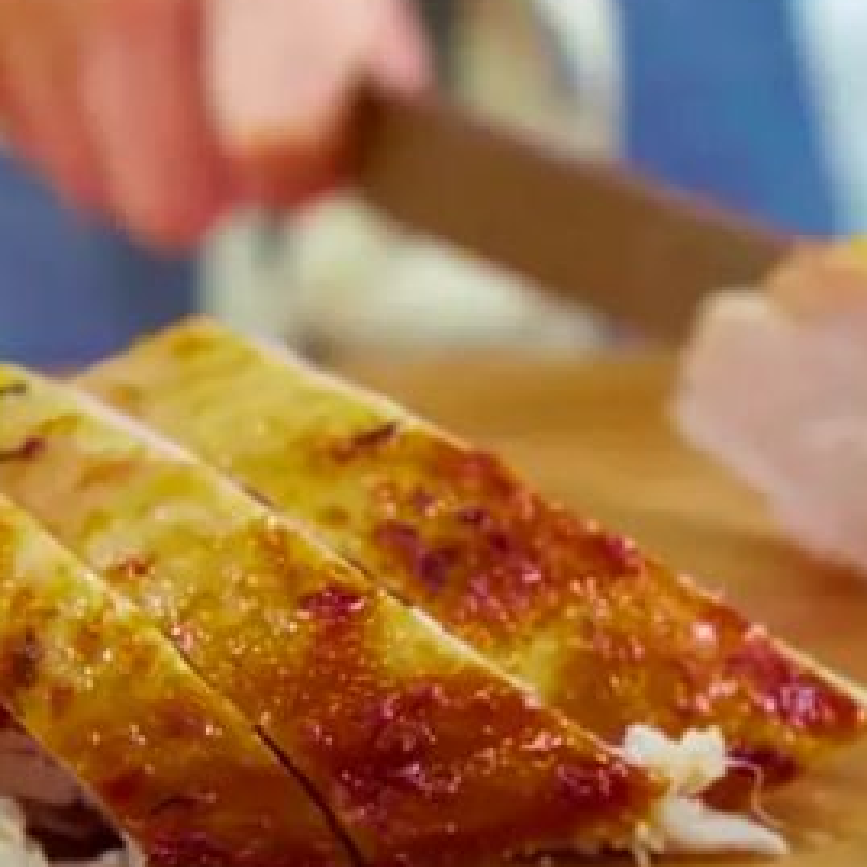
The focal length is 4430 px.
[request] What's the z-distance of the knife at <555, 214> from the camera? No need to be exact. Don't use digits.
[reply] Twenty-nine inches.
